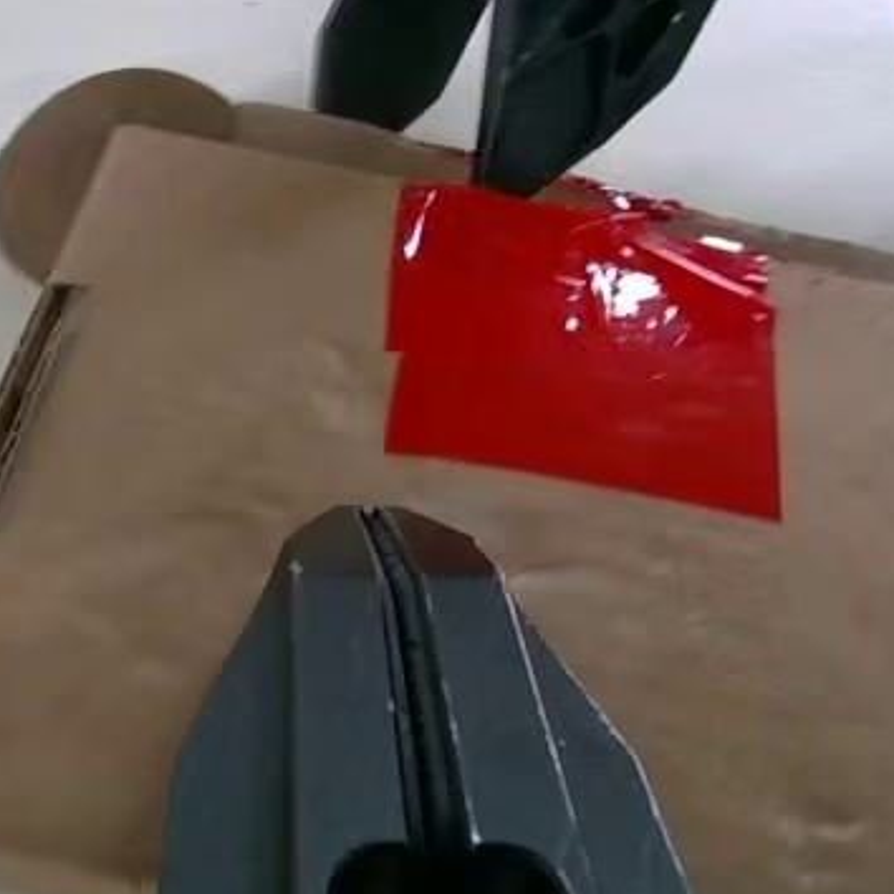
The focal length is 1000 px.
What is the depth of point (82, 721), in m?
0.093
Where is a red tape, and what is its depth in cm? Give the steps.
Position in the image: (574, 344)
Endpoints: (389, 310), (773, 374)
Span in the image = sqrt((773 - 389)^2 + (374 - 310)^2) = 389 px
Physical span: about 4.6 cm
Depth = focal length * physical span / span in the image = 1000 * 4.6 / 389 = 11.8 cm
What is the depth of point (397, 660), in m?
0.069
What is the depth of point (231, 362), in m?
0.115
